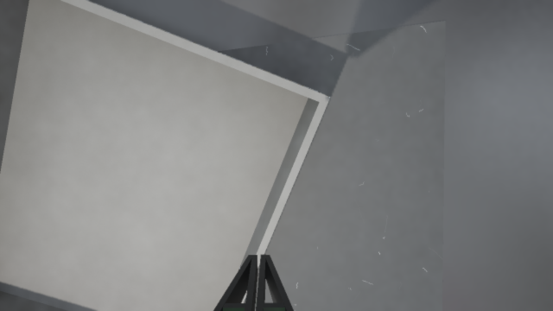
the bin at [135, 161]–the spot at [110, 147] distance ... 0.023 metres
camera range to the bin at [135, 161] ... 0.269 metres
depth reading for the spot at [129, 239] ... 0.289 metres
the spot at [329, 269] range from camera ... 0.302 metres
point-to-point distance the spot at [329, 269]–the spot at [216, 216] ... 0.119 metres
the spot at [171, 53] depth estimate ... 0.247 metres
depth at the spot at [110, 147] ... 0.266 metres
